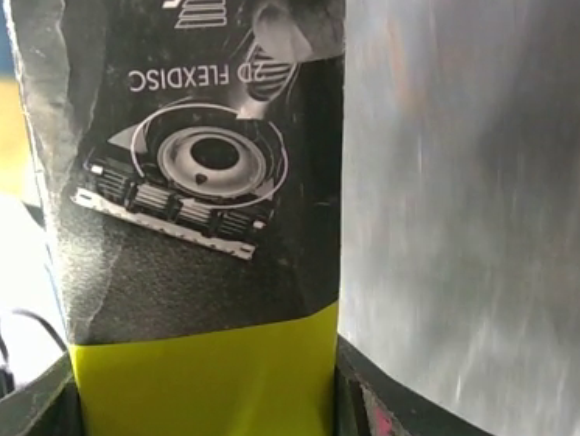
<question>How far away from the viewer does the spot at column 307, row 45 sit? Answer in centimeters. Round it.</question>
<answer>Around 9 centimeters.</answer>
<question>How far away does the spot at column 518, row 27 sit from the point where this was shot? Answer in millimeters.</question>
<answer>Around 179 millimeters.</answer>
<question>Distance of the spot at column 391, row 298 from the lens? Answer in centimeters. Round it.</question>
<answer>Around 22 centimeters.</answer>
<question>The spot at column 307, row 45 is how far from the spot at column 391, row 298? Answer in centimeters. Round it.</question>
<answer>Around 14 centimeters.</answer>
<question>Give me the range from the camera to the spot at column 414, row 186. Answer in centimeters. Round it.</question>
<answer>Around 21 centimeters.</answer>
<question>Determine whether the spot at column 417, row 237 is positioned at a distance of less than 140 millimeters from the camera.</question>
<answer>No.</answer>
